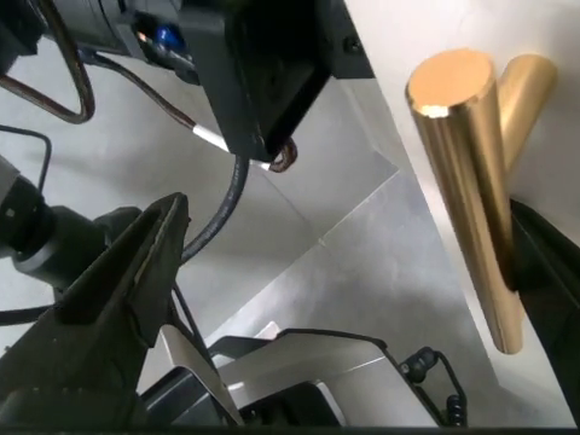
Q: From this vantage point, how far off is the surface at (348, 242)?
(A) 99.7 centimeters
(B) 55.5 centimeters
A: A
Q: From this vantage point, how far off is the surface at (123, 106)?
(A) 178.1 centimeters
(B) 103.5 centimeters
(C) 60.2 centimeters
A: C
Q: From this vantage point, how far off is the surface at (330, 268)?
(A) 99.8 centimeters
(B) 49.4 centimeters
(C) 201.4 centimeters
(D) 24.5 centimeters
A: A
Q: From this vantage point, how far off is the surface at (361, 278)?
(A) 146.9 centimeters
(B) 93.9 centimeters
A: B
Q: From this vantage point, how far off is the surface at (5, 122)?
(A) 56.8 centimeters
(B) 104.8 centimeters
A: A
